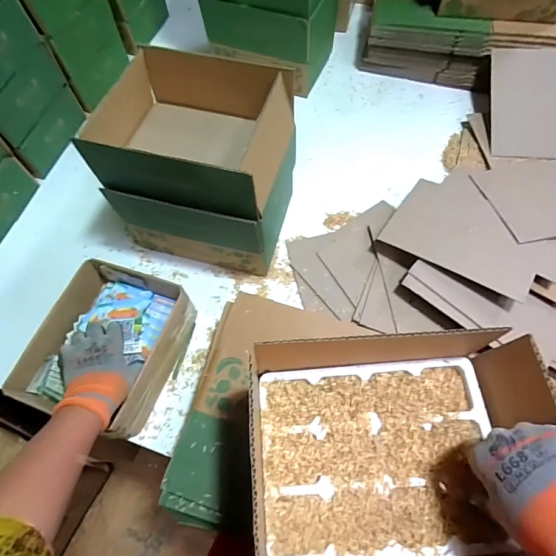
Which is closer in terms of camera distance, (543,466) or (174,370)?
(543,466)

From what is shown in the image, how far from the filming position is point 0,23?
23.62 inches

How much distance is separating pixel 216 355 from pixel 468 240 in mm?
450

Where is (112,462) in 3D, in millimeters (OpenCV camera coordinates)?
(-530, 588, 1186)

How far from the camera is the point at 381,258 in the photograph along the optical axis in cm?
66.5

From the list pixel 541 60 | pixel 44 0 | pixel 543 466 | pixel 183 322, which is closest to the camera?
pixel 543 466

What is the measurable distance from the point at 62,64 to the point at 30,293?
1.523ft

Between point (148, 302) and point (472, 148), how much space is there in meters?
0.719

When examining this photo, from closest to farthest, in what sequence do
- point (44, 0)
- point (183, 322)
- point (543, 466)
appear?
point (543, 466)
point (183, 322)
point (44, 0)

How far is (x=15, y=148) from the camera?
68.5 centimetres

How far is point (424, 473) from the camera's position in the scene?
14.80 inches

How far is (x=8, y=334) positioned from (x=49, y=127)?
42.0 cm

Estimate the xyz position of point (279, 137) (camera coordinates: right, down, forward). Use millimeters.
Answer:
(2, -195, 517)

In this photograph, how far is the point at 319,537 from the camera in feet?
1.174

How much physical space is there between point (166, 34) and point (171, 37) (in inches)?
0.67

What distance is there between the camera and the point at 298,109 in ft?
2.789

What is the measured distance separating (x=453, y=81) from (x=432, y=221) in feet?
1.488

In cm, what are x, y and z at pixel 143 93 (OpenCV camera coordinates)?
(-20.4, -28.0, 56.3)

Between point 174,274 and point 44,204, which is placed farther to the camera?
point 44,204

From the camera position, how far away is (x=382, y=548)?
1.150 ft

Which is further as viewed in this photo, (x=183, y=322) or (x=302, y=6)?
(x=302, y=6)

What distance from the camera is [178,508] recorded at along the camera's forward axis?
44.7 centimetres

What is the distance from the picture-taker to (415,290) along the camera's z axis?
1.973 ft
